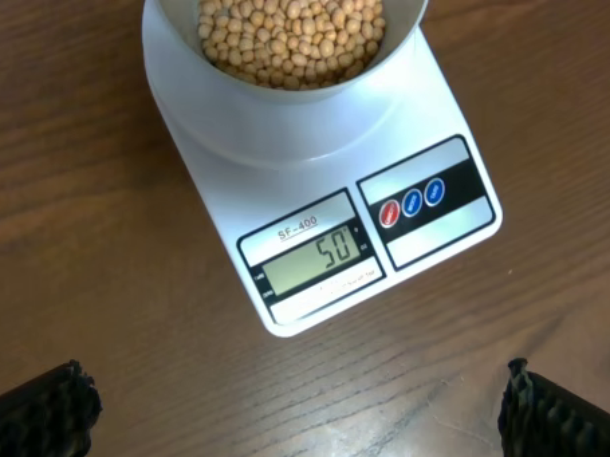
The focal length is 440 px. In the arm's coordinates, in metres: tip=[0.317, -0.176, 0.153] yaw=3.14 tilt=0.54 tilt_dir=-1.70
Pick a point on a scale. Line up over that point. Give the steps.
Scale: at (342, 180)
Spot straight below the gripper: (280, 324)
Error right in the image ≈ 0.033 m
Error up in the image ≈ 0.078 m
Image right, in the arm's axes = (cos(yaw), sin(yaw)) = (cos(3.14), sin(3.14)) = (-1.000, 0.002)
Image up, in the arm's axes = (-sin(yaw), cos(yaw)) = (-0.002, -1.000)
Move = error right × image right + error up × image up = 0.033 × (-1.000, 0.002) + 0.078 × (-0.002, -1.000) = (-0.033, -0.078) m
Goal = tip + move = (0.317, -0.176) + (-0.033, -0.078) = (0.284, -0.254) m
Length of the move = √((-0.033)² + (-0.078)²) = 0.085 m
Lined up to begin with (within 0.02 m)? 0.085 ≥ 0.02, so no
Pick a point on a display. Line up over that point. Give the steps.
Display: at (327, 252)
Spot straight below the gripper: (280, 324)
Error right in the image ≈ 0.026 m
Error up in the image ≈ 0.039 m
Image right, in the arm's axes = (cos(yaw), sin(yaw)) = (cos(3.14), sin(3.14)) = (-1.000, 0.002)
Image up, in the arm's axes = (-sin(yaw), cos(yaw)) = (-0.002, -1.000)
Move = error right × image right + error up × image up = 0.026 × (-1.000, 0.002) + 0.039 × (-0.002, -1.000) = (-0.026, -0.039) m
Goal = tip + move = (0.317, -0.176) + (-0.026, -0.039) = (0.291, -0.215) m
Length of the move = √((-0.026)² + (-0.039)²) = 0.047 m
Lined up to begin with (within 0.02 m)? 0.047 ≥ 0.02, so no
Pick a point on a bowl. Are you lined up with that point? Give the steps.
Bowl: at (404, 24)
Spot straight below the gripper: (280, 324)
Error right in the image ≈ 0.051 m
Error up in the image ≈ 0.137 m
Image right, in the arm's axes = (cos(yaw), sin(yaw)) = (cos(3.14), sin(3.14)) = (-1.000, 0.002)
Image up, in the arm's axes = (-sin(yaw), cos(yaw)) = (-0.002, -1.000)
Move = error right × image right + error up × image up = 0.051 × (-1.000, 0.002) + 0.137 × (-0.002, -1.000) = (-0.051, -0.137) m
Goal = tip + move = (0.317, -0.176) + (-0.051, -0.137) = (0.266, -0.313) m
Length of the move = √((-0.051)² + (-0.137)²) = 0.146 m
Lined up (within 0.02 m)? 0.146 ≥ 0.02, so no
